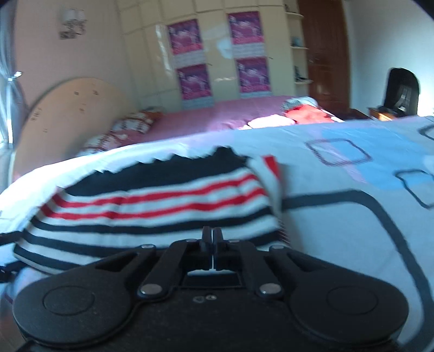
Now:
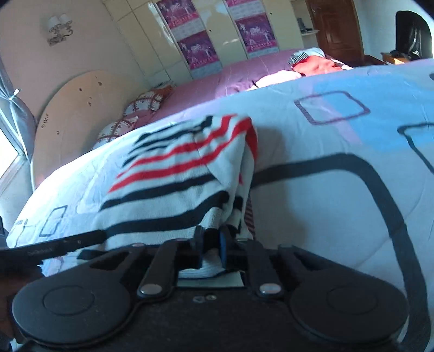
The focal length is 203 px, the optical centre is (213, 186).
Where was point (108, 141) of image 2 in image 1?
[95, 152]
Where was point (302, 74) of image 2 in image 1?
[295, 121]
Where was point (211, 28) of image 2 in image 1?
[211, 62]
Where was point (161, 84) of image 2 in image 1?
[152, 108]
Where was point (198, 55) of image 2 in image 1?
[193, 87]
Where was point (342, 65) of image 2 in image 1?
[332, 116]
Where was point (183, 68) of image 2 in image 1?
[175, 97]
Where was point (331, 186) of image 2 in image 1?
[348, 215]
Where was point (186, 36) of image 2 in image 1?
[186, 65]
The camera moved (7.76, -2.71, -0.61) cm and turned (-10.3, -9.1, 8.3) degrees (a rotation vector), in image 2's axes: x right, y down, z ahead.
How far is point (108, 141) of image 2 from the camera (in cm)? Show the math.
Match in image 1: (95, 152)
Lens distortion: too large to triangulate
Depth by eye ≈ 115.8 cm
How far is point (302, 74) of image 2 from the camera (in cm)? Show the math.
Match in image 1: (295, 121)
Lens distortion: too large to triangulate
Depth by eye ≈ 99.2 cm
